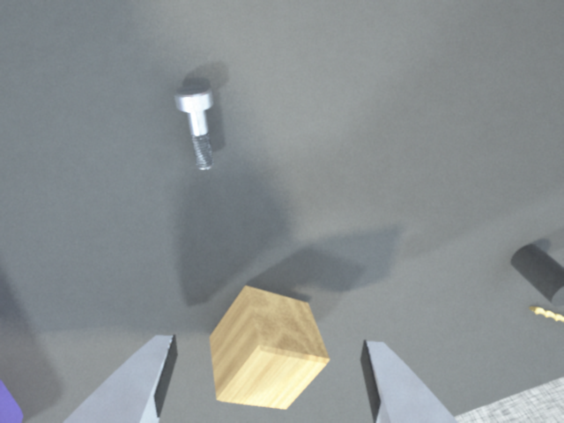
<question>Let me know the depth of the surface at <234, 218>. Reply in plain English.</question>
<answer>The depth is 13.4 cm.</answer>
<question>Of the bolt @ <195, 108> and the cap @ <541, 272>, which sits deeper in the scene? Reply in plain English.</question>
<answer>The cap.</answer>
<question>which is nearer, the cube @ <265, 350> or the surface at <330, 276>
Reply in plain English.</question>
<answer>The cube @ <265, 350>.</answer>
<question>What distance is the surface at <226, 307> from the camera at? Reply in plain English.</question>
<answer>Depth: 15.7 cm.</answer>
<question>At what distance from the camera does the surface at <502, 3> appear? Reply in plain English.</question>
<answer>The depth is 11.5 cm.</answer>
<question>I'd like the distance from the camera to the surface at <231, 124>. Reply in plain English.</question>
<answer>About 11.6 cm from the camera.</answer>
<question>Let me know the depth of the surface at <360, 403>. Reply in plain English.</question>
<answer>22.4 cm, roughly.</answer>
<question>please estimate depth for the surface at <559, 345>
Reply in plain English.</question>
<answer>I'd estimate 24.2 cm.</answer>
